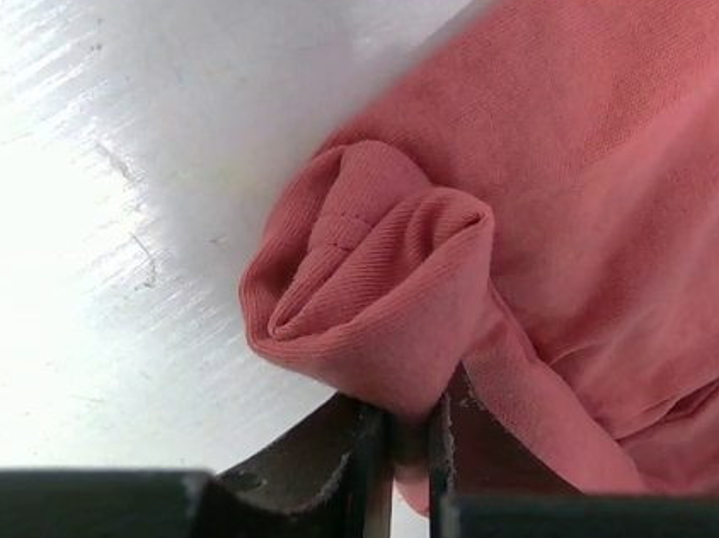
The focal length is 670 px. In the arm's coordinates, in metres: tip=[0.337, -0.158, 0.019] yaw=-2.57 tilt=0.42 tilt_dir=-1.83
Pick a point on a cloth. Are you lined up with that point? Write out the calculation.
Cloth: at (680, 196)
Spot straight below the gripper: (410, 340)
Gap right in the image ≈ 0.061 m
Gap up in the image ≈ 0.031 m
Image right, in the arm's axes = (cos(yaw), sin(yaw)) = (cos(-2.57), sin(-2.57)) = (-0.841, -0.541)
Image up, in the arm's axes = (-sin(yaw), cos(yaw)) = (0.541, -0.841)
Move = gap right * image right + gap up * image up = 0.061 * (-0.841, -0.541) + 0.031 * (0.541, -0.841) = (-0.035, -0.059) m
Target = tip + move = (0.337, -0.158) + (-0.035, -0.059) = (0.302, -0.217) m
Length of the move = sqrt((-0.035)^2 + (-0.059)^2) = 0.069 m
Lined up (within 0.02 m)? 0.069 >= 0.02, so no
